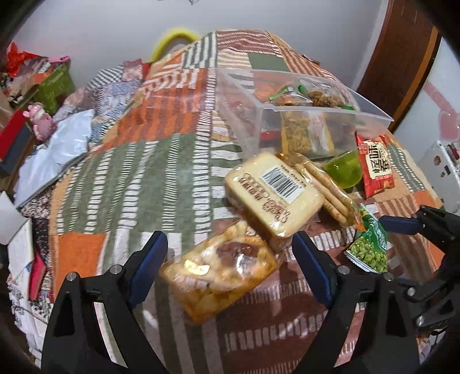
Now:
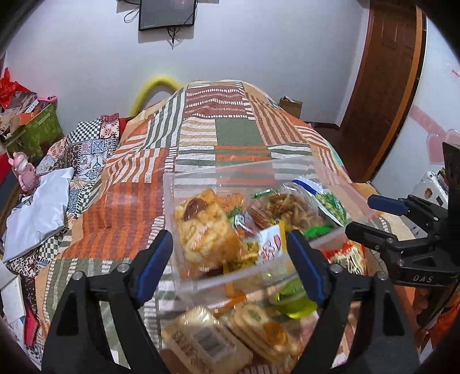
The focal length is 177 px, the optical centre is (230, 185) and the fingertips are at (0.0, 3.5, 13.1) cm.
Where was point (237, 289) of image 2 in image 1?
[292, 151]
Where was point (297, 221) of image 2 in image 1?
[335, 107]
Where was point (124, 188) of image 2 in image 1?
[168, 93]
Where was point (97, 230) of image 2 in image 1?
[137, 125]
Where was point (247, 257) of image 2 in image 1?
[301, 120]
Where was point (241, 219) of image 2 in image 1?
[293, 90]
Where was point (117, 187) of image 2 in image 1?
[160, 92]
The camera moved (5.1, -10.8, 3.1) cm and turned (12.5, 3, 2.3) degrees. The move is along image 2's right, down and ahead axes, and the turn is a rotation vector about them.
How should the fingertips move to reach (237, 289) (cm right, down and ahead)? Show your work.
In image 1: (292, 151)
Lens distortion: too large to triangulate
Depth ~ 15.9 cm
Right of the camera ~ 0.7 cm
Down from the camera ~ 10.6 cm
Offset = (right, down, depth) - fingertips = (0.7, 10.6, 15.9) - (0.0, 3.5, 13.1) = (0.7, 7.1, 2.8) cm
Between the fingers? no
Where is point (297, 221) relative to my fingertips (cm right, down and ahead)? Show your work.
In image 1: (335, 107)
Lens distortion: too large to triangulate
Depth ~ 18.3 cm
Right of the camera ~ 7.4 cm
Down from the camera ~ 3.9 cm
Offset = (right, down, depth) - fingertips = (7.4, 3.9, 18.3) - (0.0, 3.5, 13.1) = (7.4, 0.4, 5.2) cm
Between the fingers? no
